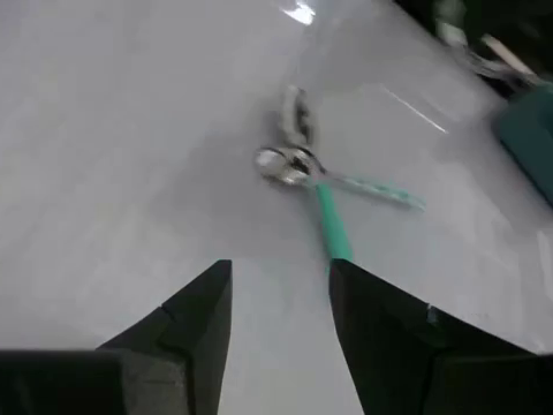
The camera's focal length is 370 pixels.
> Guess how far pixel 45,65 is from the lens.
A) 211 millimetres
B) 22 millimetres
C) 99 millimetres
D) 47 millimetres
A)
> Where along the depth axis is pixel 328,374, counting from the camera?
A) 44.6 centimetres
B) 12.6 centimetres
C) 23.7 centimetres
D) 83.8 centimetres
C)
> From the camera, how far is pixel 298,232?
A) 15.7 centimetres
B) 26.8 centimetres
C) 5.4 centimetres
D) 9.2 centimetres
B)
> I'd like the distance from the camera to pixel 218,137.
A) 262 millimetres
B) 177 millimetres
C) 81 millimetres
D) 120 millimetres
A)
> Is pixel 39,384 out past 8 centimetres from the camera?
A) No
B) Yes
A)
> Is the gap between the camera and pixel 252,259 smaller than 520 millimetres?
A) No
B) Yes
B)
